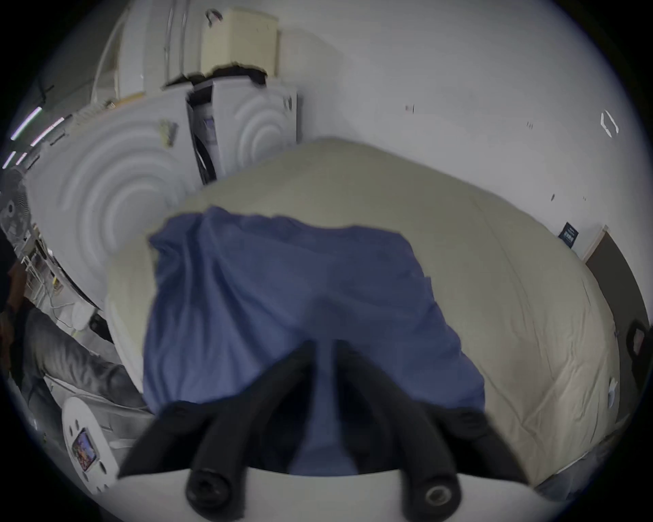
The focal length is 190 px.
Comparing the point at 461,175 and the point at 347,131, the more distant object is the point at 347,131.
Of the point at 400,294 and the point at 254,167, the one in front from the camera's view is the point at 400,294.
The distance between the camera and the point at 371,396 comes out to 6.1 cm.
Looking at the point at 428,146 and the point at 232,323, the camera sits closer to the point at 232,323.
